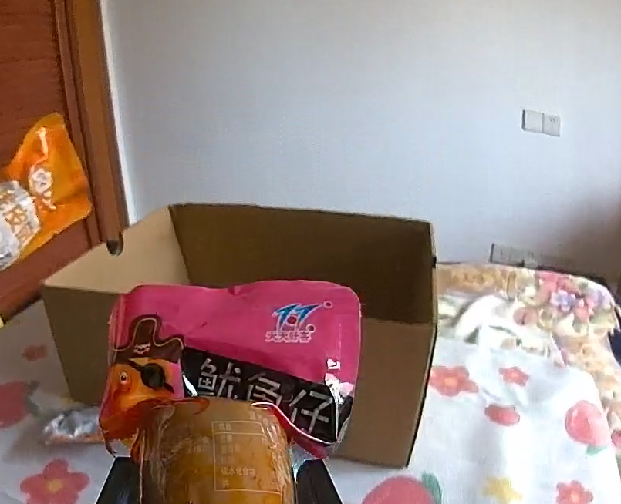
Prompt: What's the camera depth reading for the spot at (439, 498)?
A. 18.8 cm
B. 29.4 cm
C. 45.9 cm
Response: B

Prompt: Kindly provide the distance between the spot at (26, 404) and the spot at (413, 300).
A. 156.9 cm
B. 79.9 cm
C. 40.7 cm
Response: C

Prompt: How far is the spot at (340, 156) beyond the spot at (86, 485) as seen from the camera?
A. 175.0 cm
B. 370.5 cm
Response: A

